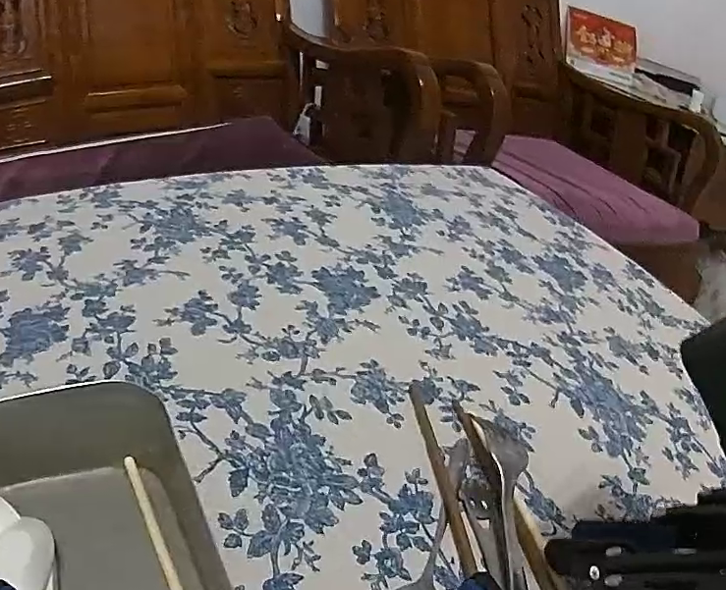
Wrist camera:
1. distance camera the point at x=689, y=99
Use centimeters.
162.9
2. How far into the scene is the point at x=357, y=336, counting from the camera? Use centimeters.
40.8
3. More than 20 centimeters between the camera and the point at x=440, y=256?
yes
